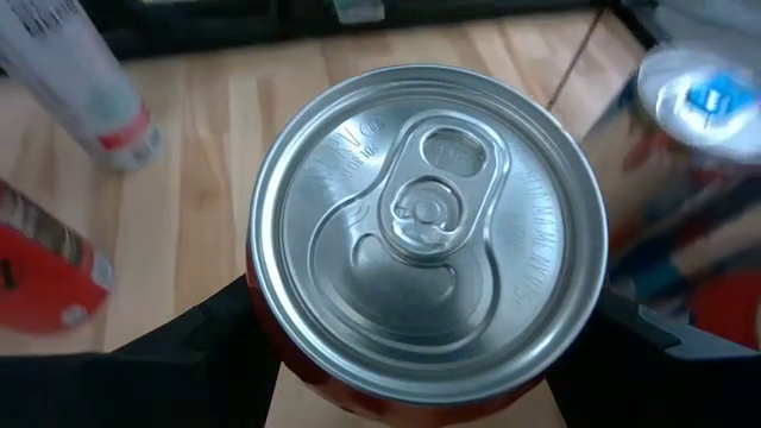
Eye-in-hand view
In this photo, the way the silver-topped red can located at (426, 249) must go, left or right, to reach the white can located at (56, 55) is left.
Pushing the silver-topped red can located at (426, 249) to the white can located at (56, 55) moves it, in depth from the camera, farther
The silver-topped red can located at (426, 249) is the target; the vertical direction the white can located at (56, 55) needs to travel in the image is down.
